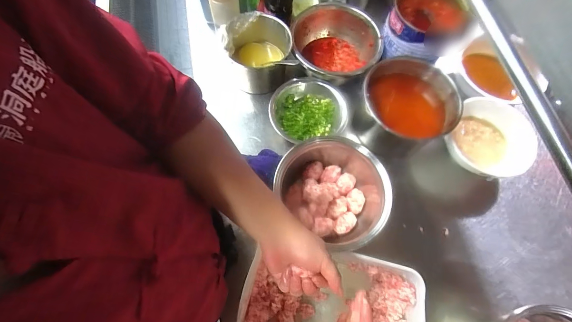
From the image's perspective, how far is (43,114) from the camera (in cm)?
18.7

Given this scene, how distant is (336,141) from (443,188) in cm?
29.5

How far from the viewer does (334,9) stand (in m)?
0.706

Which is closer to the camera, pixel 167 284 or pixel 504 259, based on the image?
pixel 167 284

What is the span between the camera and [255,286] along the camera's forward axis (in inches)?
20.68

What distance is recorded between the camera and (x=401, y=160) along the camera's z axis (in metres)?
0.681

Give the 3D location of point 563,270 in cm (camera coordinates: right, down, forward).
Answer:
(55.7, 22.1, 60.0)

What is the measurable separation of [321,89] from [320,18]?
7.35 inches

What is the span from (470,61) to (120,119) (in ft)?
2.510

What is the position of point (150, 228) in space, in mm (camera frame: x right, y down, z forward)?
(-124, 61, 265)

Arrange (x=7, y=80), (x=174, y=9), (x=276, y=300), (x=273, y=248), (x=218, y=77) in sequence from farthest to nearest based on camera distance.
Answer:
(x=174, y=9) > (x=218, y=77) > (x=276, y=300) > (x=273, y=248) > (x=7, y=80)

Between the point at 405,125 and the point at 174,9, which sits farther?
the point at 174,9

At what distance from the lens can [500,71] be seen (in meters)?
0.685

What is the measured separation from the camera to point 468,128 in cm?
65.8

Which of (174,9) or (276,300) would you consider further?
(174,9)

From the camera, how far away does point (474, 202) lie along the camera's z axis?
663 mm

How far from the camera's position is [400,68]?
2.096 ft

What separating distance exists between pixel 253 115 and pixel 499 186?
1.892 ft

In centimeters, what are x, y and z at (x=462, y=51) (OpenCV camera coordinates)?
(41.9, -25.9, 70.4)

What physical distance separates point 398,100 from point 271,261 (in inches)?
18.78

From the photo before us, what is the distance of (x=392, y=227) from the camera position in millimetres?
634

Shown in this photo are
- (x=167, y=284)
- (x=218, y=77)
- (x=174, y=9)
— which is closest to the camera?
(x=167, y=284)

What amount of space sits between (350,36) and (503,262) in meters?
0.613
